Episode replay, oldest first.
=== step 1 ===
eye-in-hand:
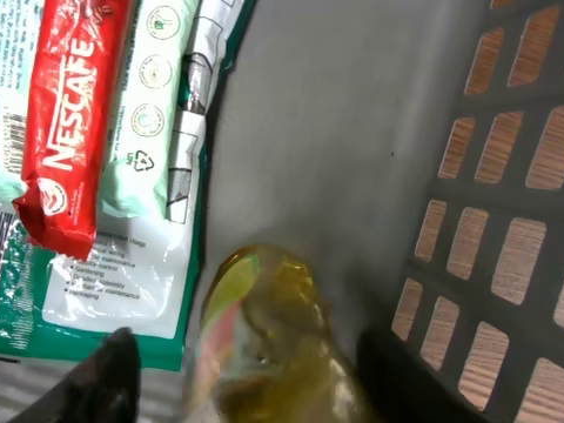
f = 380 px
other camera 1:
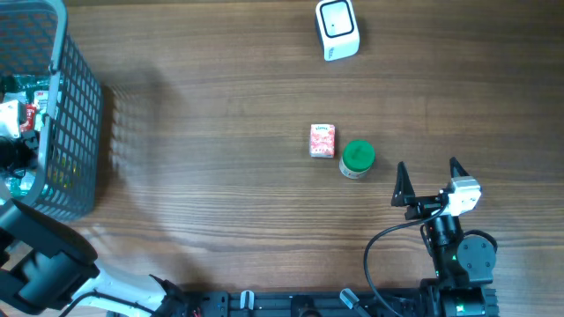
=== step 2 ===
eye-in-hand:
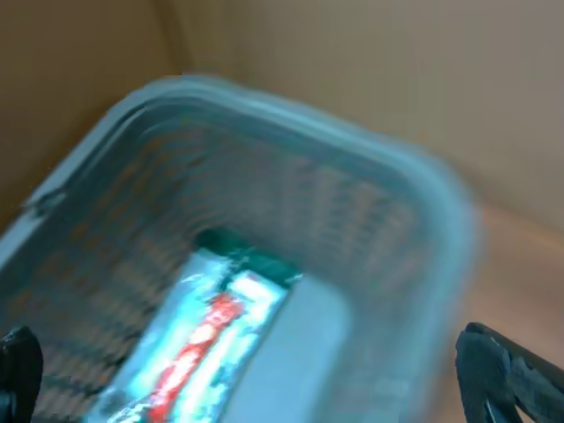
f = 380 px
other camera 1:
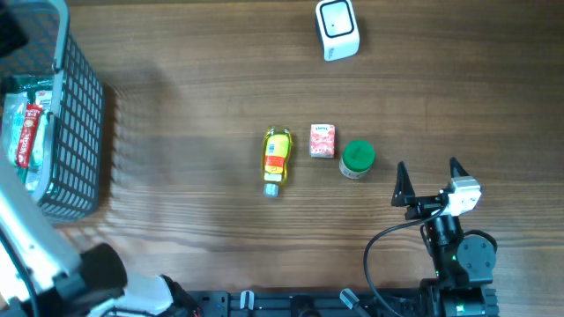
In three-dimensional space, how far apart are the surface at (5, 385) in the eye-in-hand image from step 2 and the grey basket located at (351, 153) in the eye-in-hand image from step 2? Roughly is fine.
255 mm
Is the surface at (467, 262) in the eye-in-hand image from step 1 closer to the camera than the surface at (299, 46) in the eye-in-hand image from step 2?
Yes
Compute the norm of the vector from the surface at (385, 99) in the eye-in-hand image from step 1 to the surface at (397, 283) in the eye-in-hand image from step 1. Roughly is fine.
85 mm
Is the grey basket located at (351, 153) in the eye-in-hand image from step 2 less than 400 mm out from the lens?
Yes
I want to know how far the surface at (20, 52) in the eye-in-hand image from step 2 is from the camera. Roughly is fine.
350 mm
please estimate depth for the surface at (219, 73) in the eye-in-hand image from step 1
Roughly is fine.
161 mm
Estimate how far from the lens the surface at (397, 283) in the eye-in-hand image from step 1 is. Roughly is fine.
181 mm
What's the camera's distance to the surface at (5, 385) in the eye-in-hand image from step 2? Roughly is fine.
70 mm
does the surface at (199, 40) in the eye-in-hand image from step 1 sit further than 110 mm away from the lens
Yes
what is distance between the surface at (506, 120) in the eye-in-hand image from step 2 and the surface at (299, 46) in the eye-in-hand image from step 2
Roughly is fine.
265 mm
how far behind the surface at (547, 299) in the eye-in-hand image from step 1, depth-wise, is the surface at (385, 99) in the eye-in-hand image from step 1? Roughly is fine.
67 mm
